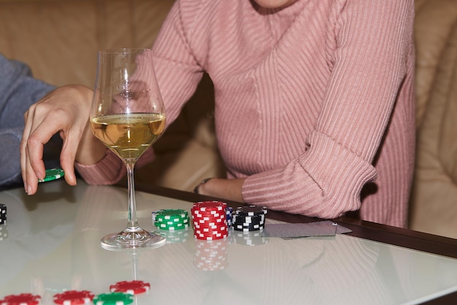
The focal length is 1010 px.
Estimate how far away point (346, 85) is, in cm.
134.4
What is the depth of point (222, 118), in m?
1.67
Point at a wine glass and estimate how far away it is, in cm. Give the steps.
Location: (128, 126)
Endpoints: (125, 48), (133, 247)
Span in pixels = √((133 − 125)² + (247 − 48)²) = 199 px
True span ≈ 22.1 cm
Depth = focal length × true span ÷ span in pixels = 1010 × 22.1 ÷ 199 = 112.2 cm
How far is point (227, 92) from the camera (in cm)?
163.2
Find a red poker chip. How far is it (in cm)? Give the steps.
Location: (130, 287)
Endpoints: (109, 287), (150, 287)
Span in pixels = 150 − 109 = 41 px
True span ≈ 3.9 cm
Depth = focal length × true span ÷ span in pixels = 1010 × 3.9 ÷ 41 = 96.1 cm
